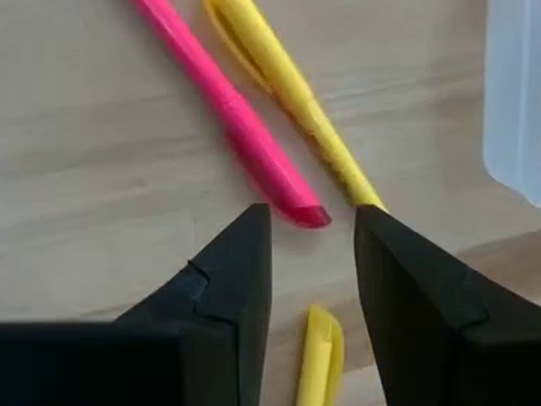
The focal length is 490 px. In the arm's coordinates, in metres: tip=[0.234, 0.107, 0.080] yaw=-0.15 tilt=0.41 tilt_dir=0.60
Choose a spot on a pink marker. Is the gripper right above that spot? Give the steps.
Pink marker: at (280, 181)
Spot straight below the gripper: (233, 177)
Offset right in the image ≈ 0.016 m
Offset up in the image ≈ -0.002 m
Image right, in the arm's axes = (cos(yaw), sin(yaw)) = (cos(-0.15), sin(-0.15)) = (0.989, -0.149)
Image up, in the arm's axes = (-sin(yaw), cos(yaw)) = (0.149, 0.989)
Move = offset right × image right + offset up × image up = 0.016 × (0.989, -0.149) + (-0.002) × (0.149, 0.989) = (0.016, -0.004) m
New position = tip + move = (0.234, 0.107) + (0.016, -0.004) = (0.250, 0.103) m
Length of the move = √(0.016² + (-0.004)²) = 0.016 m
Lined up (within 0.02 m)? 0.016 < 0.02, so yes
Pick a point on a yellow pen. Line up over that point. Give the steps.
Yellow pen: at (239, 23)
Spot straight below the gripper: (233, 177)
Offset right in the image ≈ 0.000 m
Offset up in the image ≈ 0.059 m
Image right, in the arm's axes = (cos(yaw), sin(yaw)) = (cos(-0.15), sin(-0.15)) = (0.989, -0.149)
Image up, in the arm's axes = (-sin(yaw), cos(yaw)) = (0.149, 0.989)
Move = offset right × image right + offset up × image up = 0.000 × (0.989, -0.149) + 0.059 × (0.149, 0.989) = (0.009, 0.058) m
New position = tip + move = (0.234, 0.107) + (0.009, 0.058) = (0.243, 0.165) m
Length of the move = √(0.009² + 0.058²) = 0.059 m
Lined up to begin with (within 0.02 m)? 0.059 ≥ 0.02, so no
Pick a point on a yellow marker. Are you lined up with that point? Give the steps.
Yellow marker: at (323, 357)
Spot straight below the gripper: (233, 177)
Offset right in the image ≈ 0.037 m
Offset up in the image ≈ -0.078 m
Image right, in the arm's axes = (cos(yaw), sin(yaw)) = (cos(-0.15), sin(-0.15)) = (0.989, -0.149)
Image up, in the arm's axes = (-sin(yaw), cos(yaw)) = (0.149, 0.989)
Move = offset right × image right + offset up × image up = 0.037 × (0.989, -0.149) + (-0.078) × (0.149, 0.989) = (0.025, -0.083) m
New position = tip + move = (0.234, 0.107) + (0.025, -0.083) = (0.259, 0.024) m
Length of the move = √(0.025² + (-0.083)²) = 0.087 m
Lined up (within 0.02 m)? 0.087 ≥ 0.02, so no
